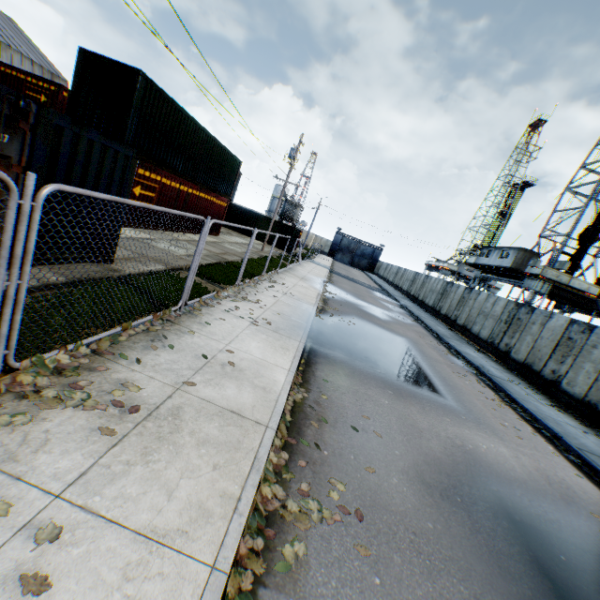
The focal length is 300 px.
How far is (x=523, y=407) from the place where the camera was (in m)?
9.96

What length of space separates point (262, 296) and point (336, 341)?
10.3ft

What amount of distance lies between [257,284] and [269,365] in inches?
274

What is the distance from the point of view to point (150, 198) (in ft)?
47.7

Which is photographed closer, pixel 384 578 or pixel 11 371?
pixel 384 578

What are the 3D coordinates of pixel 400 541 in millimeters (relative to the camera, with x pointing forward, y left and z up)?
(3400, -1142, -2736)

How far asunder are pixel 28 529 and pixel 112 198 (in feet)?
10.5

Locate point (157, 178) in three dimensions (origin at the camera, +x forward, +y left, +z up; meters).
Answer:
(14.48, 6.90, 5.86)

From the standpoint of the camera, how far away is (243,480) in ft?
10.3

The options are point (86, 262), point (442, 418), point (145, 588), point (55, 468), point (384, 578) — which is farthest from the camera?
point (86, 262)

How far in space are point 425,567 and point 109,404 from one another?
3.91 metres

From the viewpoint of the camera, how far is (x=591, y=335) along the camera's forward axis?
11984 mm

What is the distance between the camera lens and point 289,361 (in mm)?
6410

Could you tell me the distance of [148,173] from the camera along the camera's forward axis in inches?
542

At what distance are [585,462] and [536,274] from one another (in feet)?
69.2

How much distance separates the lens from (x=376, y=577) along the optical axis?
2.90 metres

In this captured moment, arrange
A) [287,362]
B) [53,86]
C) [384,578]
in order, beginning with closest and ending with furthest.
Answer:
[384,578]
[287,362]
[53,86]

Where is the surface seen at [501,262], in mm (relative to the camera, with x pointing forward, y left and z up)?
(27094, -18161, 3344)

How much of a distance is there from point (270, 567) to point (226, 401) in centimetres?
205

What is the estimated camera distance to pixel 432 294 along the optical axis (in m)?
30.2

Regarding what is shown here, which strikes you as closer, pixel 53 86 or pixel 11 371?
pixel 11 371

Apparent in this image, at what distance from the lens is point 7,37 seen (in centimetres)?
4075

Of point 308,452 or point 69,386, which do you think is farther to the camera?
point 308,452
